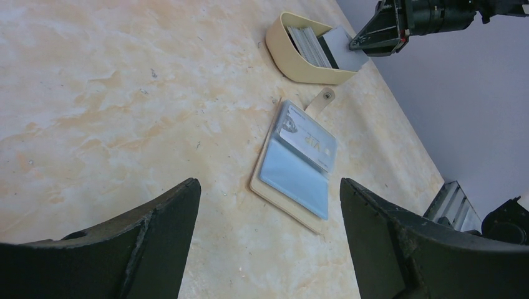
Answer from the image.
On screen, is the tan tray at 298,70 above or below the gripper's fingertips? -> above
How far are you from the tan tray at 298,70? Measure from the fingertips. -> 27.1 cm
